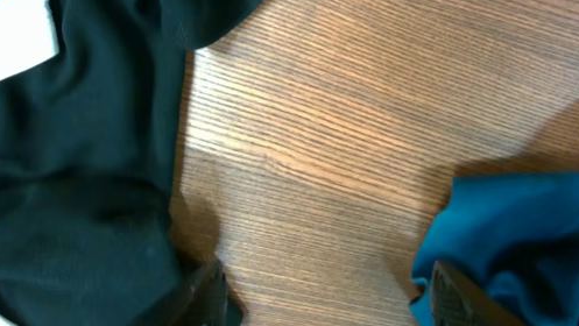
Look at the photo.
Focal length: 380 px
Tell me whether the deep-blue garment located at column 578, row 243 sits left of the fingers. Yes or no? no
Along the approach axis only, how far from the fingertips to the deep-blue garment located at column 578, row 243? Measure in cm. about 8.3 centimeters
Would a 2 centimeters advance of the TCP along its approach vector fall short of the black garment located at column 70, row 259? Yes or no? yes
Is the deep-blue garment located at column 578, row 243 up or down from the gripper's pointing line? down
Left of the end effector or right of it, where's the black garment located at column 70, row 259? left
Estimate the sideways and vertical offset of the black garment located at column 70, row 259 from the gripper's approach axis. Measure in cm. left 10.5 centimeters, down 3.6 centimeters
